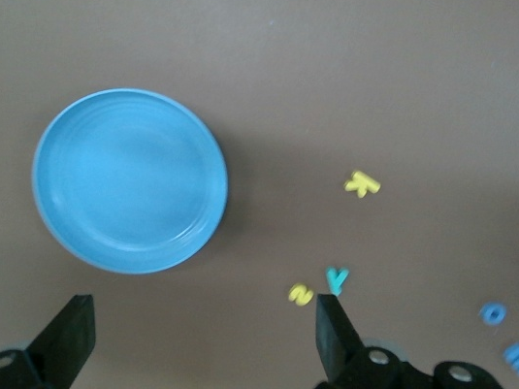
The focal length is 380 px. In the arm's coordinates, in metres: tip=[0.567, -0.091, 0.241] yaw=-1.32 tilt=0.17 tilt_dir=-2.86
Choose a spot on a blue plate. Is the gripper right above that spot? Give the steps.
Blue plate: at (131, 171)
Spot straight below the gripper: (218, 164)
Error right in the picture ≈ -0.094 m
Error up in the picture ≈ -0.010 m
Picture right, in the arm's axes = (cos(yaw), sin(yaw)) = (cos(-1.32), sin(-1.32)) = (0.248, -0.969)
Picture up, in the arm's axes = (-sin(yaw), cos(yaw)) = (0.969, 0.248)
Move = error right · picture right + error up · picture up = -0.094 · (0.248, -0.969) + (-0.010) · (0.969, 0.248) = (-0.033, 0.089) m
Goal = tip + move = (0.567, -0.091) + (-0.033, 0.089) = (0.534, -0.002) m
Distance to move = √((-0.033)² + 0.089²) = 0.095 m
Lined up (within 0.02 m)? 0.095 ≥ 0.02, so no
